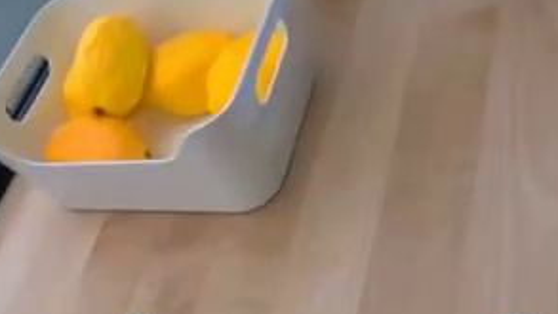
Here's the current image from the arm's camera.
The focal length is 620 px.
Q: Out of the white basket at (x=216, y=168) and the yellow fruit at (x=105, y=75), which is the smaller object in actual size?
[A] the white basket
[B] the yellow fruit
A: [B]
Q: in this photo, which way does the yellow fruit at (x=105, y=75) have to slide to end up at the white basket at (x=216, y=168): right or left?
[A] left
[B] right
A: [B]
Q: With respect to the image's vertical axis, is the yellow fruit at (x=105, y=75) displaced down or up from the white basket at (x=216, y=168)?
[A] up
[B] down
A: [A]
